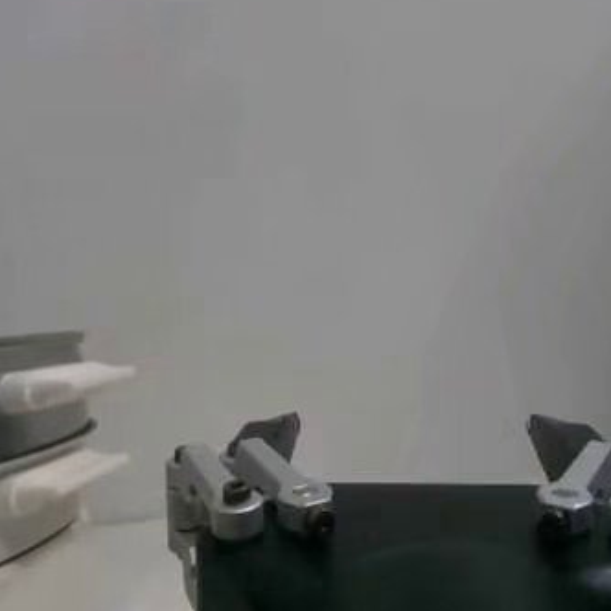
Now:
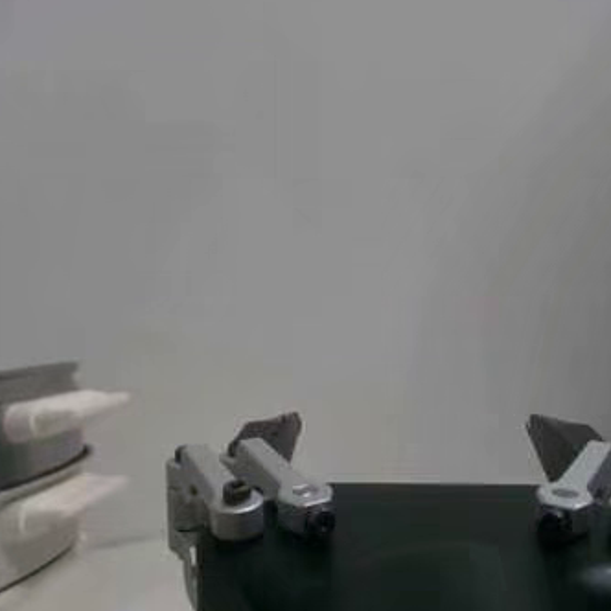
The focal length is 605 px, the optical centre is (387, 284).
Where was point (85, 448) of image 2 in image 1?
[89, 422]
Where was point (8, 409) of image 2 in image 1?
[2, 378]
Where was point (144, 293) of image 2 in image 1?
[164, 270]
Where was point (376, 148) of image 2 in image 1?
[404, 125]
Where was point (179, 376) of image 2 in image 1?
[197, 355]
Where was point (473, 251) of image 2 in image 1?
[504, 234]
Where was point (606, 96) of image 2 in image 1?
out of view
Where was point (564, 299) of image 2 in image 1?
[598, 287]
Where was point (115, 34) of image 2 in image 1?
[140, 4]
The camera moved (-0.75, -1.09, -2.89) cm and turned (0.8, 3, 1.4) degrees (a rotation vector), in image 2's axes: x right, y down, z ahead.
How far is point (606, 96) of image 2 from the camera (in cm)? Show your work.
In image 1: out of view, so can't triangulate
Estimated depth ≈ 78.6 cm
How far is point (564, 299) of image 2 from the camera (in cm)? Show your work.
In image 1: (598, 287)
Lens distortion: small
Corrected for the turn = (598, 287) rotated by (-0.8, -3, -1.4) degrees = (563, 291)
Shift in y = 291 − 299 = -8 px, too small to triangulate
Estimated depth ≈ 76.4 cm
